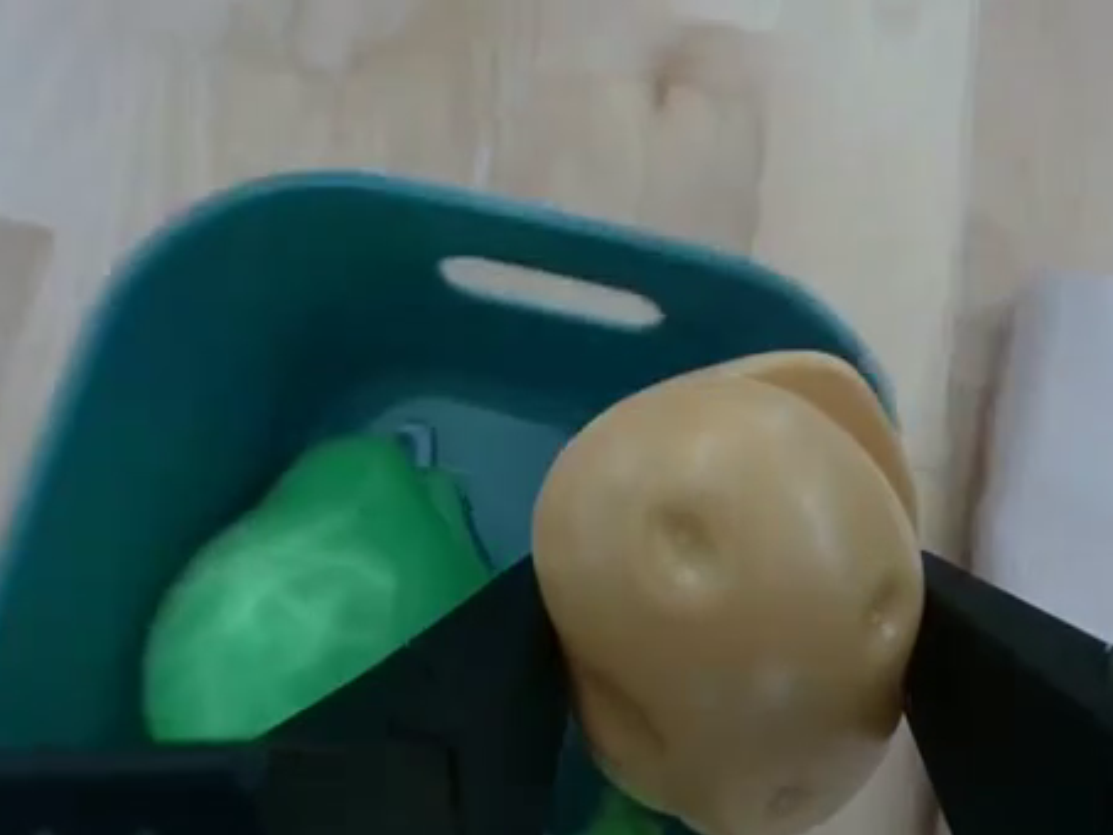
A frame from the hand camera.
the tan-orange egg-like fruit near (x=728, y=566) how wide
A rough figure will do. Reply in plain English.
Just about 4 centimeters.
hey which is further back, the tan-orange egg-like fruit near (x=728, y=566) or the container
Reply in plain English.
The container is further away.
